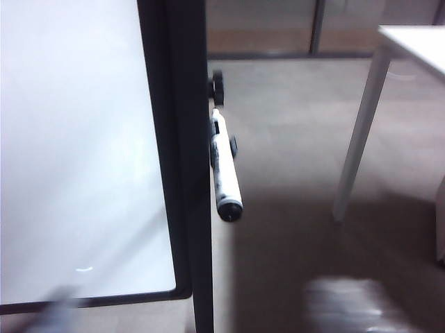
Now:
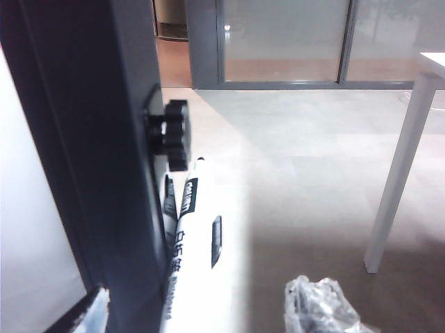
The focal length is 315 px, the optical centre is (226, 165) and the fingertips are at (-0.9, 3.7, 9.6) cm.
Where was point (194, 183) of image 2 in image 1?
[216, 124]
